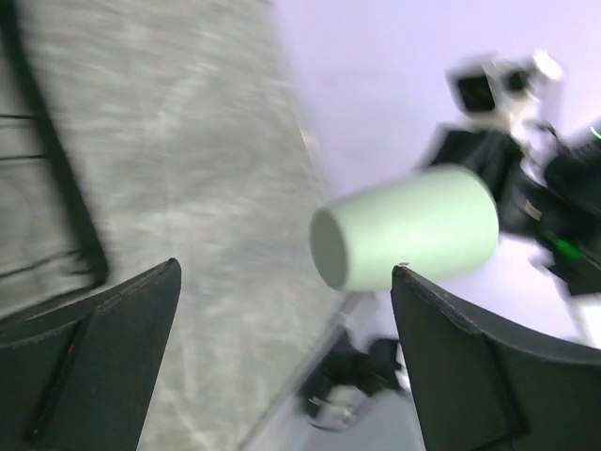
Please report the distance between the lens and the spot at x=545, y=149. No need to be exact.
Looking through the camera, the spot at x=545, y=149 is about 31 cm away.

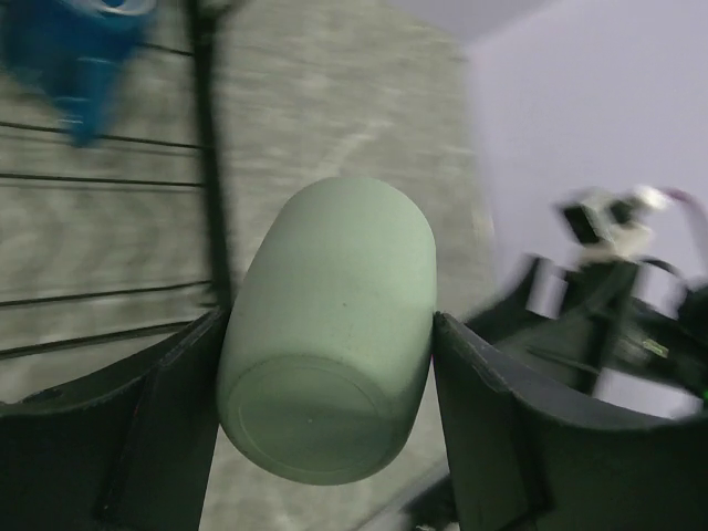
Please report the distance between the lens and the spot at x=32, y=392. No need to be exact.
Looking through the camera, the spot at x=32, y=392 is about 32 cm away.

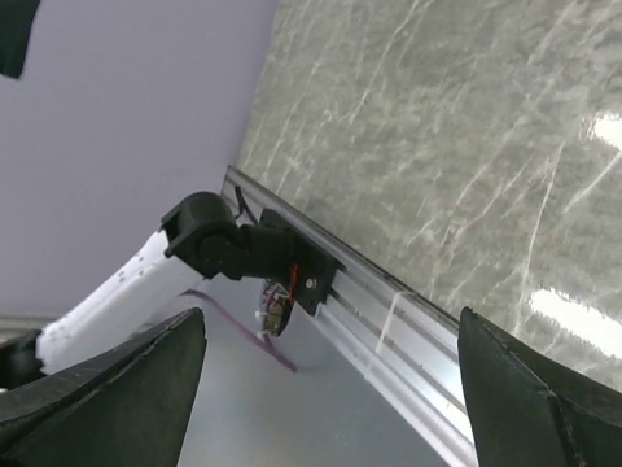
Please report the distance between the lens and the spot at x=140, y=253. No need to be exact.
Looking through the camera, the spot at x=140, y=253 is about 57 cm away.

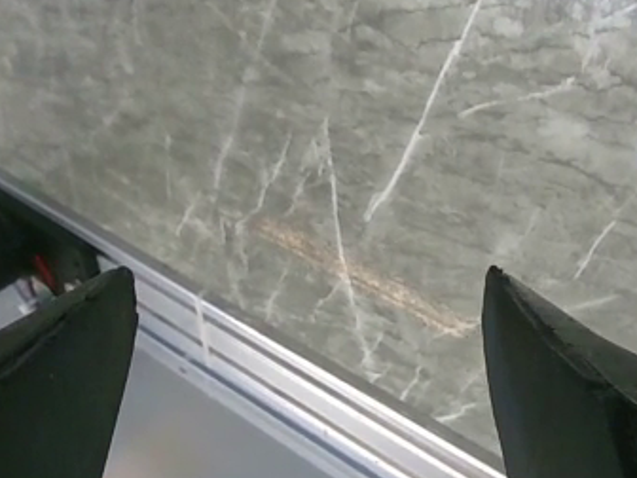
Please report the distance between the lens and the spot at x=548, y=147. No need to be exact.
Looking through the camera, the spot at x=548, y=147 is about 25 cm away.

